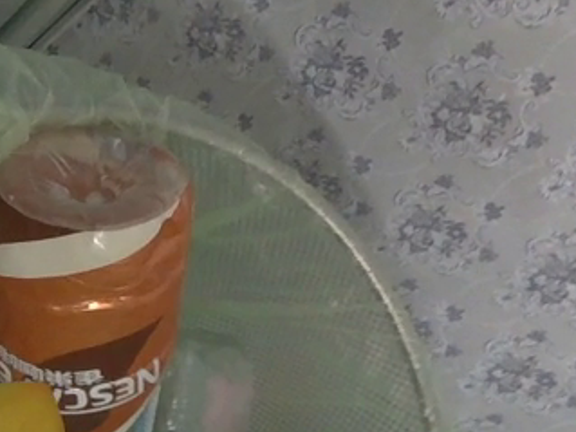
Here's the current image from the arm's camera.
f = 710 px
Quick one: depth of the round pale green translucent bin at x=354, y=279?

31.1 cm

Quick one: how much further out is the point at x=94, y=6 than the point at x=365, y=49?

10.3 cm

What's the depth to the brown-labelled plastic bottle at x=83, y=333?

21.5 cm

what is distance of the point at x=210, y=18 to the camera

44.9 cm

